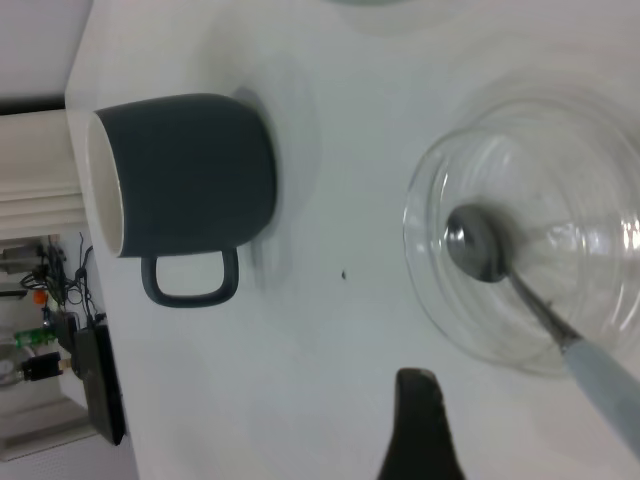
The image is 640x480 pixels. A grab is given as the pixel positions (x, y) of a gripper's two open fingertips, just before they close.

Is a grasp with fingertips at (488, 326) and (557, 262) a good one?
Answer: No

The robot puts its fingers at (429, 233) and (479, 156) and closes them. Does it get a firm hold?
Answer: No

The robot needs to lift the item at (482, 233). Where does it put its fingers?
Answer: [[472, 293], [489, 179]]

